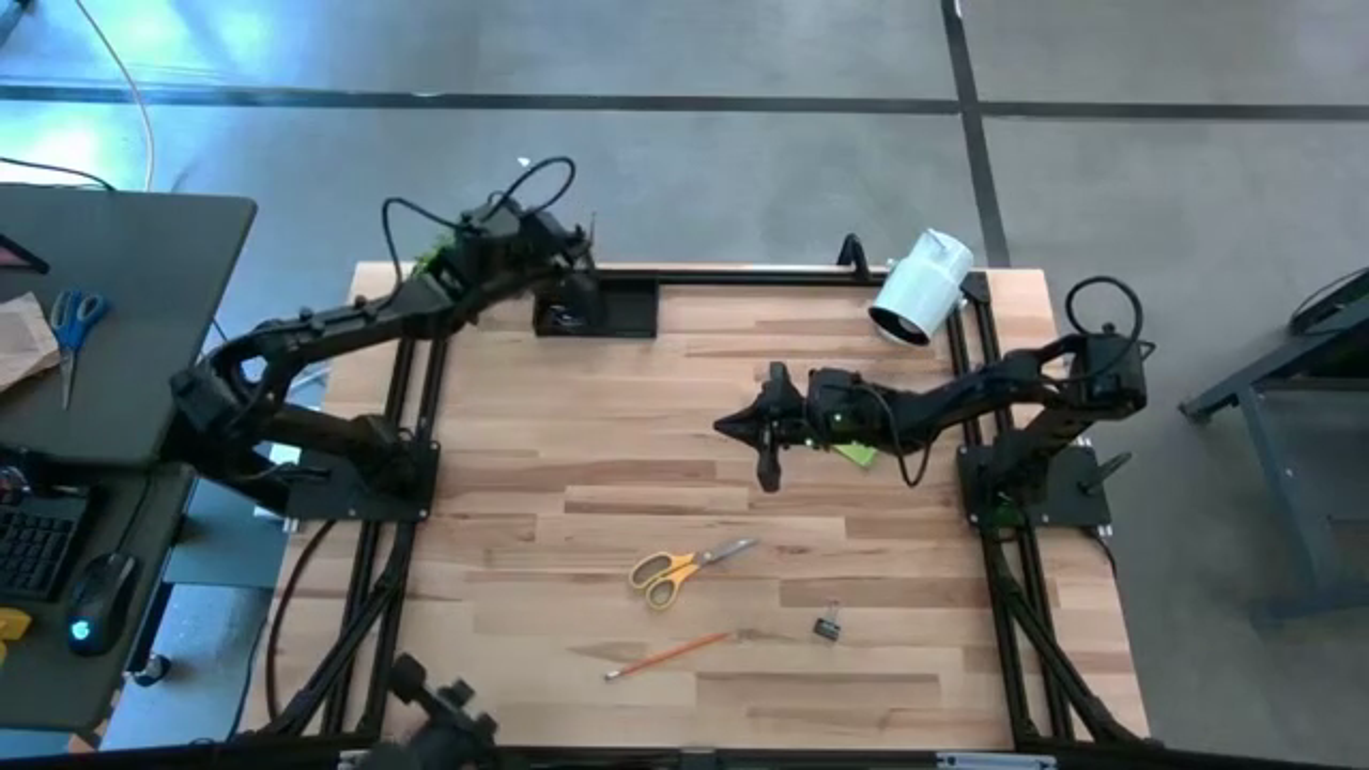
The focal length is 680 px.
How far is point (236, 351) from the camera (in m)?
0.69
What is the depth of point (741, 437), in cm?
95.2
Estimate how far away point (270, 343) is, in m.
0.68
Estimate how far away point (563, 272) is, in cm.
93.1
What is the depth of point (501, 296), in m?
0.88
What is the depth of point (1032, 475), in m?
0.89
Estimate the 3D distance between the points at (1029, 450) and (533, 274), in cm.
67.3
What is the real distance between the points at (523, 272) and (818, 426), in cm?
43.1
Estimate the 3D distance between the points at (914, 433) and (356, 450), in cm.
70.4
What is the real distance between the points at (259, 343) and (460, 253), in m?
0.23
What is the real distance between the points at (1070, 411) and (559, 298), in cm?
62.9
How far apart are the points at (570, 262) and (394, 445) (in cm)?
34.1
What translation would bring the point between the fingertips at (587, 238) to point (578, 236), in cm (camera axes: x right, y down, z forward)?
-1.0, 0.0, -1.4
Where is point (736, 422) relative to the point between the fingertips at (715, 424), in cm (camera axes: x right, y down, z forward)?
3.0, -0.4, -1.0
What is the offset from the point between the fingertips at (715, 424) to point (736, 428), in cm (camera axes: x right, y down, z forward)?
2.8, 0.4, -2.9
